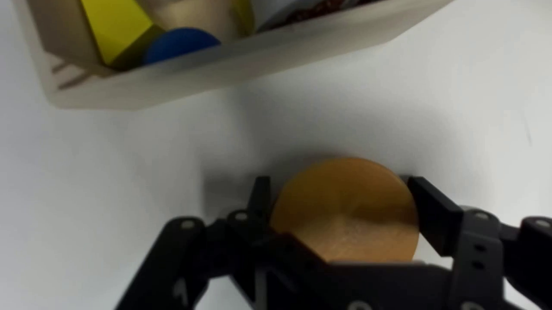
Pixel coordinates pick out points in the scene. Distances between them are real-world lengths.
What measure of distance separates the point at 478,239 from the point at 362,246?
0.176 ft

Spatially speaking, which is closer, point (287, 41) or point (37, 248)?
point (287, 41)

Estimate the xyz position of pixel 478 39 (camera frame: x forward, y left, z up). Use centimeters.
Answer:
(15.5, -9.8, 5.8)

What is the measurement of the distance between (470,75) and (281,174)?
0.106 metres

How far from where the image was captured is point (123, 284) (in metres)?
0.172

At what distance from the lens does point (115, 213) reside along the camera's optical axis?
0.166 m

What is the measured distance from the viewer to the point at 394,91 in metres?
0.158

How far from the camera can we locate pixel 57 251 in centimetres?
16.9

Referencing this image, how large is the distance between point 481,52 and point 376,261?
114 mm

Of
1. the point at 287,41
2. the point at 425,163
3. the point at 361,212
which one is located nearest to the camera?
the point at 287,41

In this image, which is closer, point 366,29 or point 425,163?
point 366,29

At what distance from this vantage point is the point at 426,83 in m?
0.158

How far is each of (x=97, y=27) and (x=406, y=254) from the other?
0.160 metres

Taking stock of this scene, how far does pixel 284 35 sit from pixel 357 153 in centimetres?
8.8

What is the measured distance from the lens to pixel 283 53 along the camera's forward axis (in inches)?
4.26

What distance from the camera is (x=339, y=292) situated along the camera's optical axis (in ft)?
0.241

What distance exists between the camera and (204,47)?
121 mm

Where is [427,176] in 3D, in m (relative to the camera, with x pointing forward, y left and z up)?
(0.165, -0.078, -0.010)

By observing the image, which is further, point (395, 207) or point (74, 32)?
point (395, 207)

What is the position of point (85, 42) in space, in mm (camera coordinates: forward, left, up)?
(117, 71, 42)

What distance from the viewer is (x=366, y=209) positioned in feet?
0.471

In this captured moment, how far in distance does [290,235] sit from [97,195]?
4.65 inches

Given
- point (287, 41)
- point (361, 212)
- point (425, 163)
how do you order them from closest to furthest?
1. point (287, 41)
2. point (361, 212)
3. point (425, 163)
